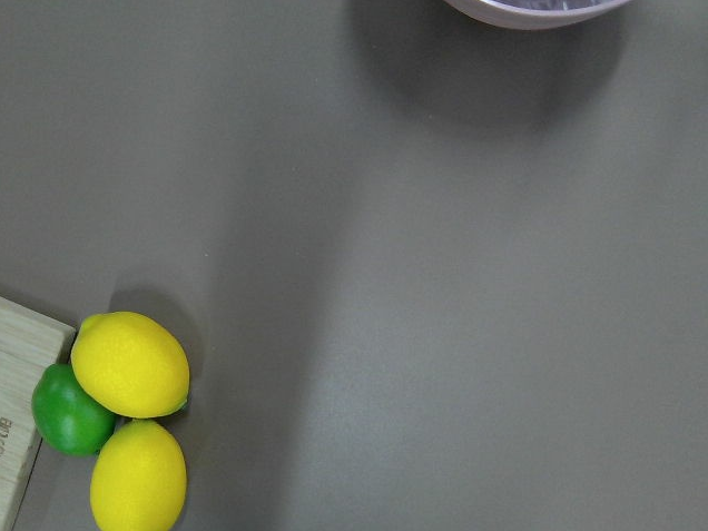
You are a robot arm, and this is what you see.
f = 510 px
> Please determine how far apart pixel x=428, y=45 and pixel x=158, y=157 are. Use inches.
8.7 inches
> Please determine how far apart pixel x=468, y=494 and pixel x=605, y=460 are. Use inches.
4.2 inches
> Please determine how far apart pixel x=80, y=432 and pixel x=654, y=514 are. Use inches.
16.9 inches
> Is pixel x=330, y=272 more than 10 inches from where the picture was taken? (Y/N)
Y
